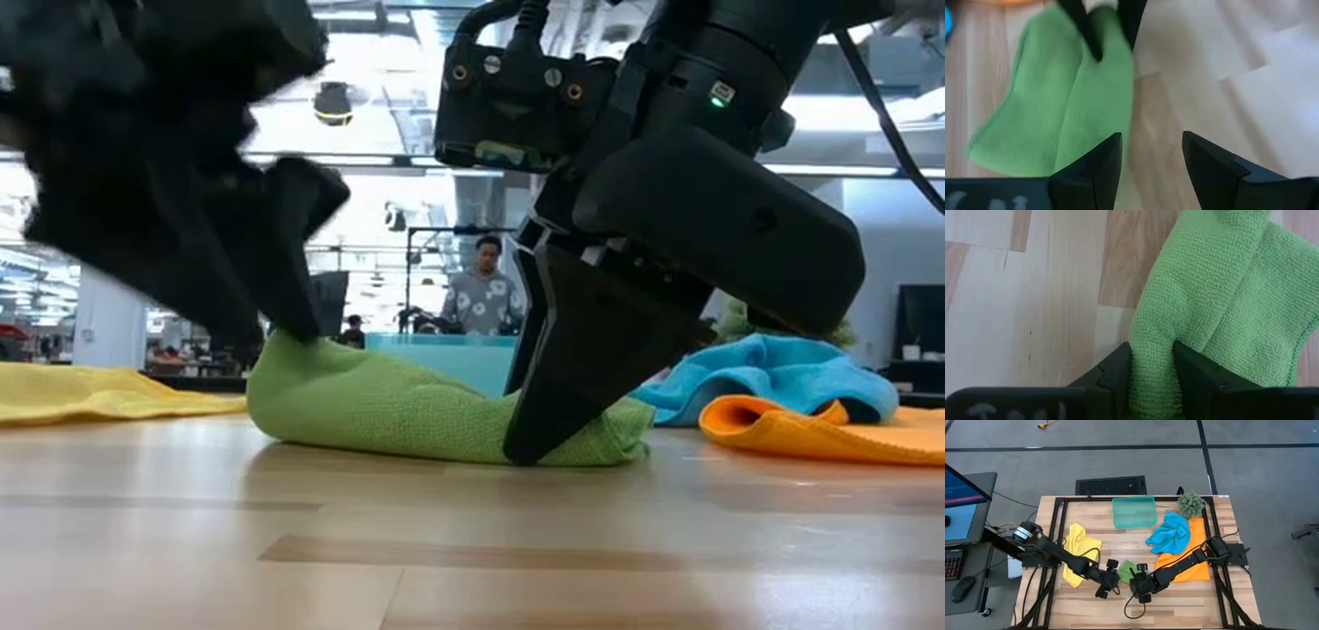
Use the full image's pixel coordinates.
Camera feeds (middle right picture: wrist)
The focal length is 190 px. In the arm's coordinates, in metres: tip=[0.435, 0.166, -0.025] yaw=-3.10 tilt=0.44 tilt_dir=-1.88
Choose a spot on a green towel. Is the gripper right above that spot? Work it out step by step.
Green towel: at (1154, 329)
Spot straight below the gripper: (1151, 348)
Error right in the image ≈ -0.004 m
Error up in the image ≈ 0.011 m
Image right, in the arm's axes = (cos(yaw), sin(yaw)) = (cos(-3.10), sin(-3.10)) = (-0.999, -0.042)
Image up, in the arm's axes = (-sin(yaw), cos(yaw)) = (0.042, -0.999)
Move = error right · image right + error up · image up = -0.004 · (-0.999, -0.042) + 0.011 · (0.042, -0.999) = (0.004, -0.011) m
New position = tip + move = (0.435, 0.166) + (0.004, -0.011) = (0.439, 0.155) m
Length of the move = √(0.004² + (-0.011)²) = 0.012 m
Lined up (within 0.02 m)? 0.012 < 0.02, so yes
